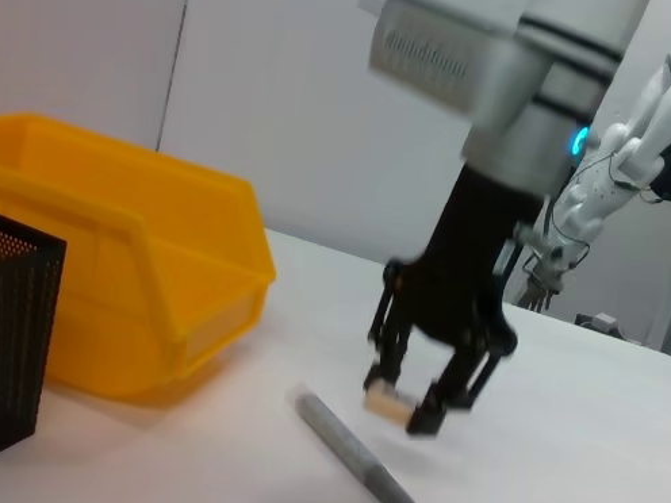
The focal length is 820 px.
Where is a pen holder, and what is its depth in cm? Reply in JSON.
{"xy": [16, 261], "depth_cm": 38.1}
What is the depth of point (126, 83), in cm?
82.8
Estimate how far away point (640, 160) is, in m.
1.919
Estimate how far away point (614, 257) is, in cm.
255.8
